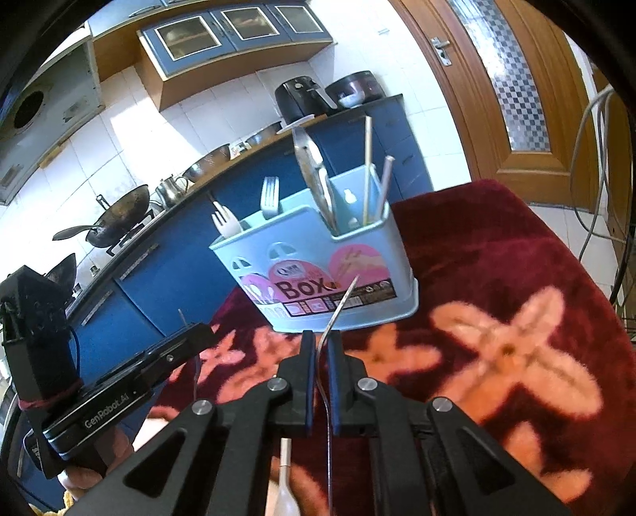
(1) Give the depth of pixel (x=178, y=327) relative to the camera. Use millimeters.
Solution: Roughly 645 mm from the viewpoint.
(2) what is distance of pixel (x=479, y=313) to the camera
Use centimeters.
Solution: Roughly 18.7 cm.
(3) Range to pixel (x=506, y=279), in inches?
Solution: Somewhere near 7.7 in.
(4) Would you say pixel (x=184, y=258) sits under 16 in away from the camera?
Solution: no
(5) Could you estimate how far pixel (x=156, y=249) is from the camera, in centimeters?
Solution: Its depth is about 57.7 cm.
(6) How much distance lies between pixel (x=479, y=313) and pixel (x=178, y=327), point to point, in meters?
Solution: Straight line: 0.746 m.
